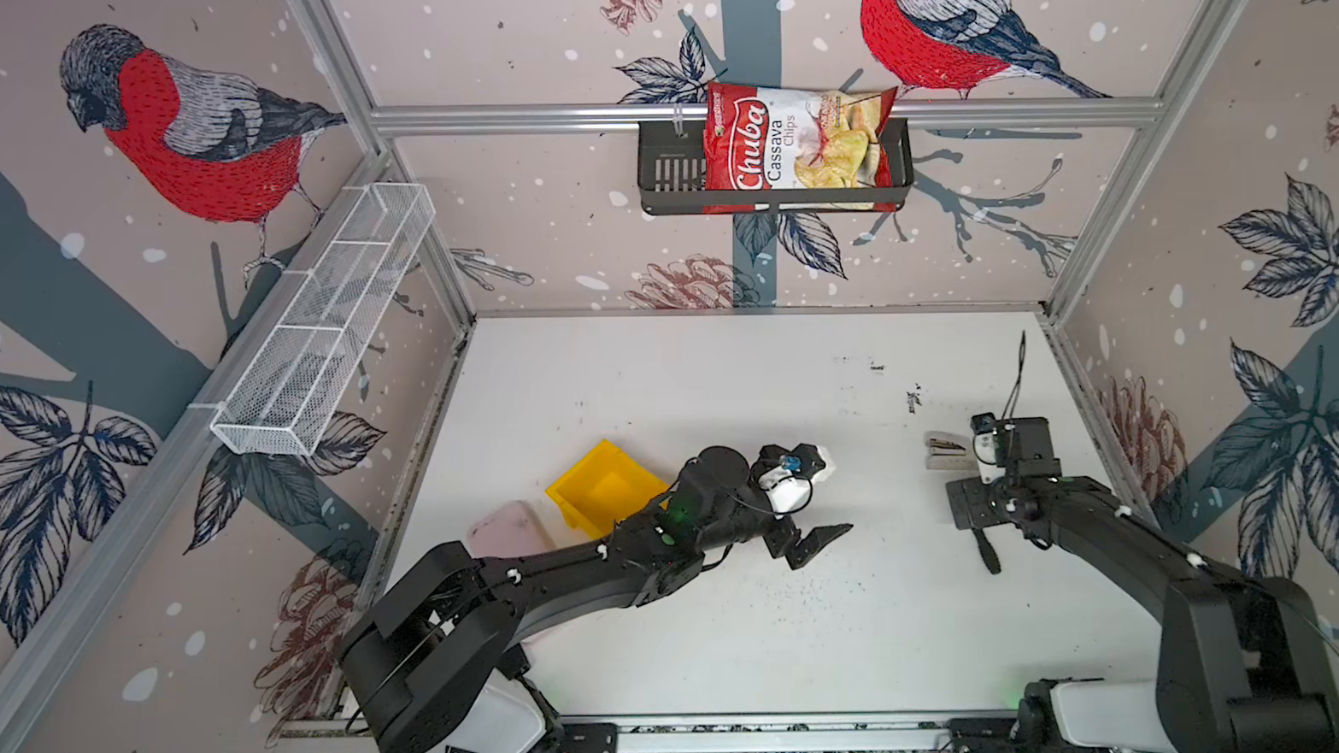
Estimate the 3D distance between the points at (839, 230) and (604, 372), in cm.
50.7
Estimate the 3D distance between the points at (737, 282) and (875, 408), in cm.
36.9
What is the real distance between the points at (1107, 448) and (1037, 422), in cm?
46.3
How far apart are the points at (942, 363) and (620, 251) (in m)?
0.638
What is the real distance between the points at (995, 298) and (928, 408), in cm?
33.6
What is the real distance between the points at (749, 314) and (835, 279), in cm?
19.5
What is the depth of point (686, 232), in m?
1.150
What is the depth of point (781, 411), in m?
1.085
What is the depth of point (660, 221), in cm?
112.9
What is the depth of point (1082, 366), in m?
1.199
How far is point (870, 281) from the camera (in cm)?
122.8
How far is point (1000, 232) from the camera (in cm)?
115.1
